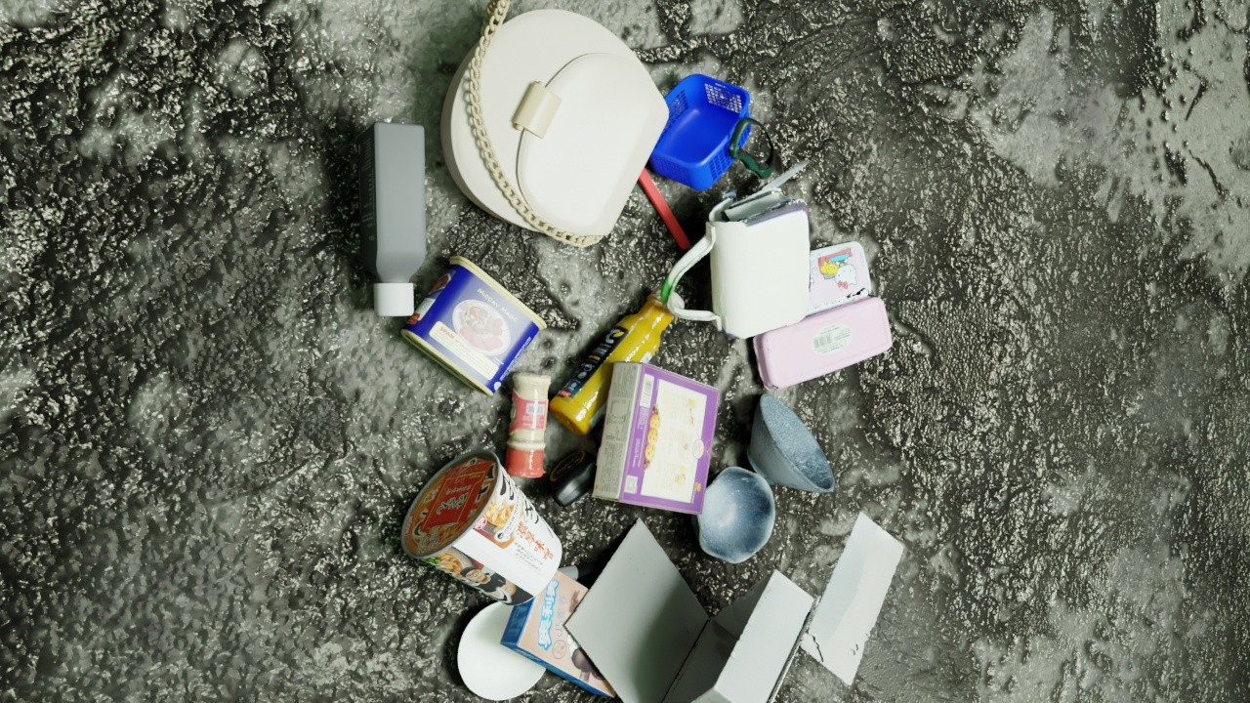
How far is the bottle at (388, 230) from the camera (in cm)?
84.3
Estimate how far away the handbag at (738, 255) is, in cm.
98.1
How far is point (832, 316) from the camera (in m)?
1.086
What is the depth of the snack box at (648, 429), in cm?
95.6
